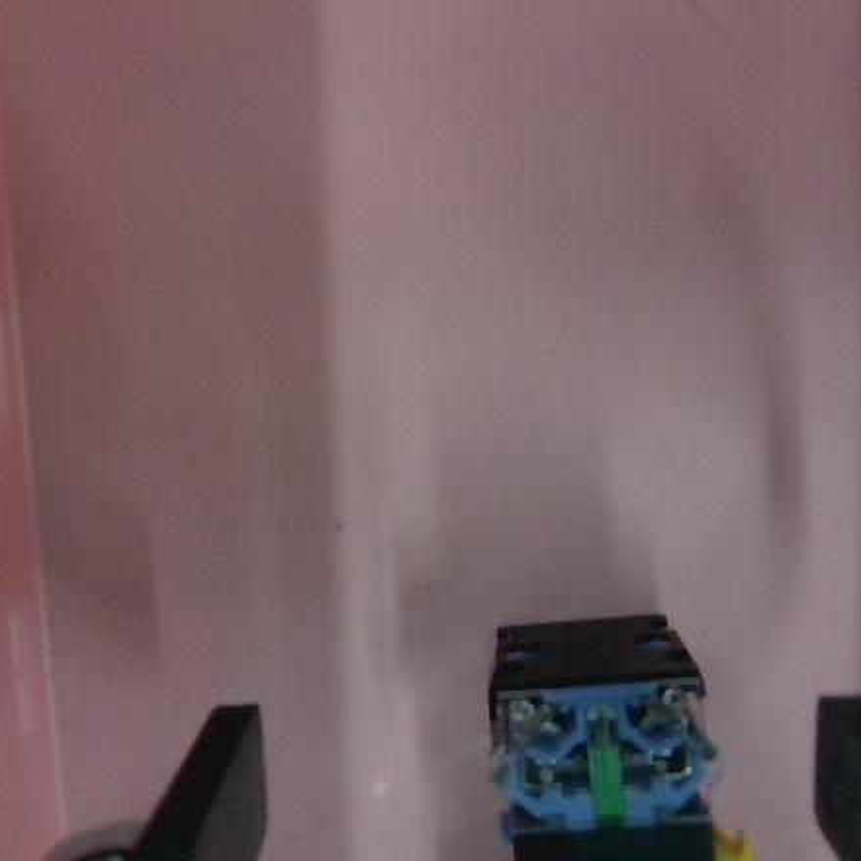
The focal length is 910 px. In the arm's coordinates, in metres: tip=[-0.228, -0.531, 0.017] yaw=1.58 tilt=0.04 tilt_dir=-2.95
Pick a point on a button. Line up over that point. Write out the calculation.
Button: at (597, 744)
Where the gripper would land: (533, 721)
Offset right in the image ≈ 0.010 m
Offset up in the image ≈ 0.004 m
Image right, in the arm's axes = (cos(yaw), sin(yaw)) = (cos(1.58), sin(1.58)) = (-0.009, 1.000)
Image up, in the arm's axes = (-sin(yaw), cos(yaw)) = (-1.000, -0.009)
Move = offset right × image right + offset up × image up = 0.010 × (-0.009, 1.000) + 0.004 × (-1.000, -0.009) = (-0.004, 0.010) m
Target = tip + move = (-0.228, -0.531) + (-0.004, 0.010) = (-0.232, -0.521) m
Distance to move = √((-0.004)² + 0.010²) = 0.011 m
Lined up to begin with (within 0.02 m)? 0.011 < 0.02, so yes
